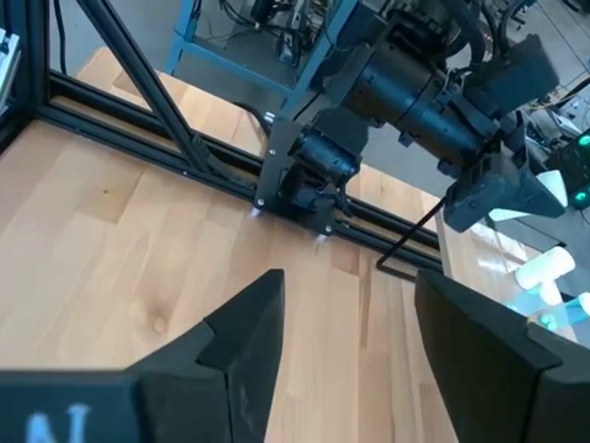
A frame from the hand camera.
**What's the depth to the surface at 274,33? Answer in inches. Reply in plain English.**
It's roughly 84.0 inches from the lens.

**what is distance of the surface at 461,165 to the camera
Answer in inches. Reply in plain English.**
I'd estimate 12.4 inches.

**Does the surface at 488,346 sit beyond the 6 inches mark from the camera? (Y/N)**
N

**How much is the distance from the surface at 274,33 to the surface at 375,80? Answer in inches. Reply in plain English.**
Looks like 80.9 inches.

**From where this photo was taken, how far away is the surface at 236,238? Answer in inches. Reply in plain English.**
Its depth is about 20.8 inches.

